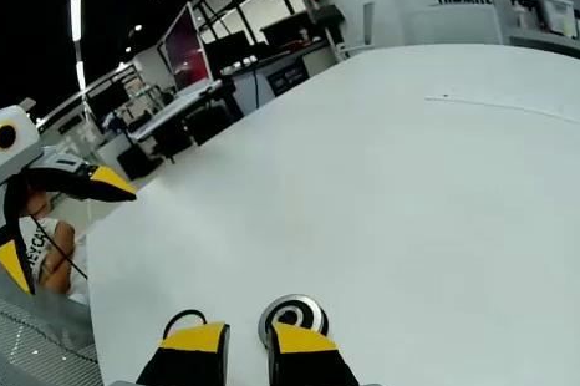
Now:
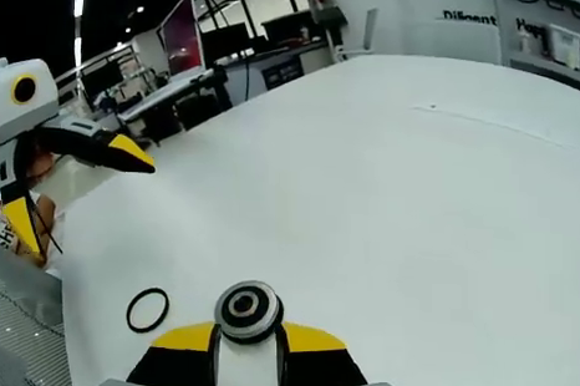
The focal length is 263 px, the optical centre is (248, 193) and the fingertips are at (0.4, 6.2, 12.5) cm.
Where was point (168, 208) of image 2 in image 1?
[189, 225]
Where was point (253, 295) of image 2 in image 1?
[293, 309]
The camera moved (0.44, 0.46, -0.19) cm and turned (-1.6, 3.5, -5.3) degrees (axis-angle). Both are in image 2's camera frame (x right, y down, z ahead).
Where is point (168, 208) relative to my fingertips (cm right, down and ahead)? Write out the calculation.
In image 1: (189, 225)
Lens distortion: small
With the camera's turn undone = (189, 225) rotated by (1.6, -3.5, 5.3) degrees = (170, 212)
Disparity in y = 212 − 208 = 4 px, too small to triangulate
Estimated depth ≈ 33.1 cm
Right of the camera ≈ -10.5 cm
Down from the camera ≈ 2.0 cm
Offset = (right, down, depth) − fingertips = (-10.5, 2.0, 33.1) − (0.4, 6.2, 12.5) = (-10.9, -4.2, 20.6) cm
Between the fingers? no
